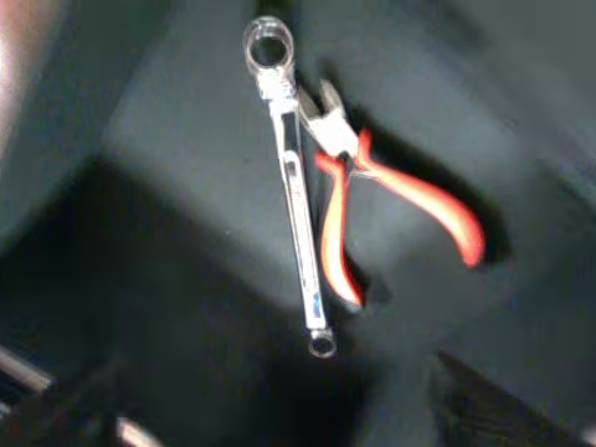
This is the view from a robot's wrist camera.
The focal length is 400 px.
To widen the gap between the pliers at pixel (404, 188) and the wrench at pixel (294, 198) by moving only the wrench at pixel (294, 198), should it be shoved right or left in the image? Answer: left
Placing cropped thumbnails of the wrench at pixel (294, 198) and the pliers at pixel (404, 188) side by side in their original left-to-right order, which would be at the left end, the wrench at pixel (294, 198) or the pliers at pixel (404, 188)? Answer: the wrench
